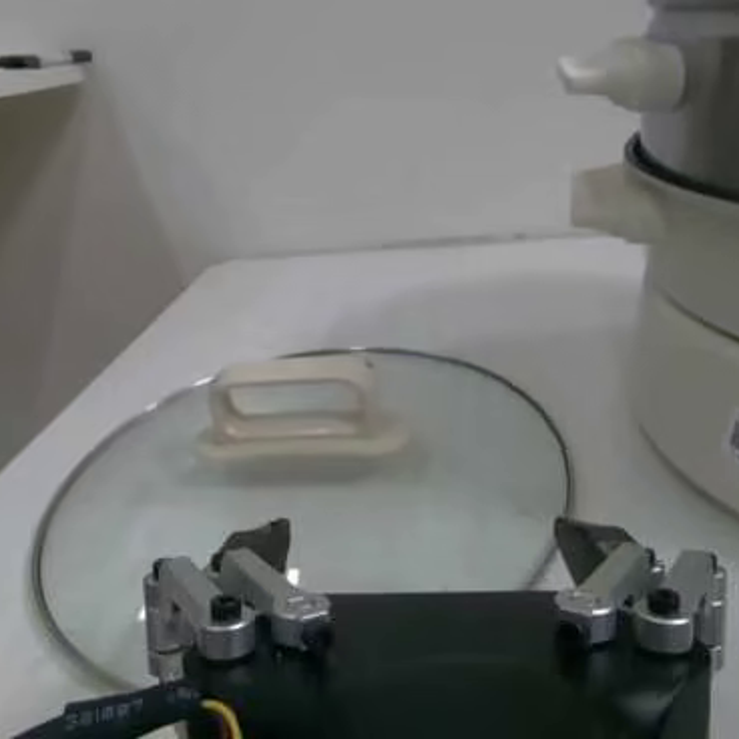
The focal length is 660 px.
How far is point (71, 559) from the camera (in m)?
0.33
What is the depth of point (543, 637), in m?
0.15
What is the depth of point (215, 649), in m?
0.15
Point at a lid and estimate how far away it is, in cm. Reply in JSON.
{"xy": [380, 444], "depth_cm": 33.5}
